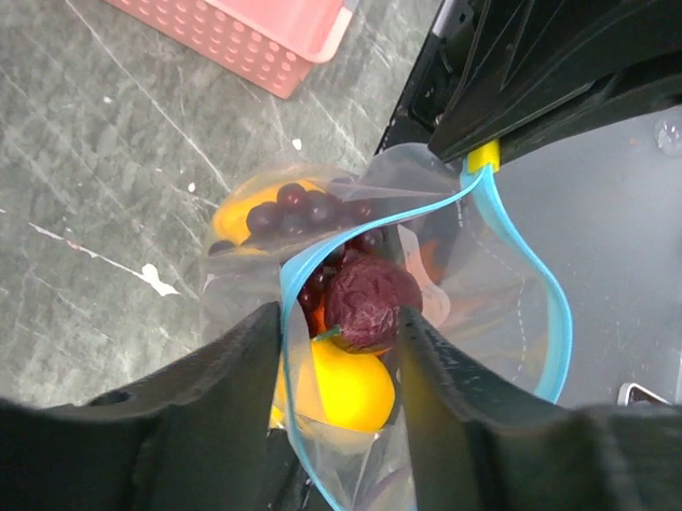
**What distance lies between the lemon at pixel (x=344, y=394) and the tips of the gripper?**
Looks like 0.135 meters.

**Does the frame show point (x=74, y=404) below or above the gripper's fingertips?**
Point (x=74, y=404) appears below the gripper's fingertips in the frame.

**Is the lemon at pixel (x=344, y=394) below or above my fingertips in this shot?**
In the shot, the lemon at pixel (x=344, y=394) is below the fingertips.

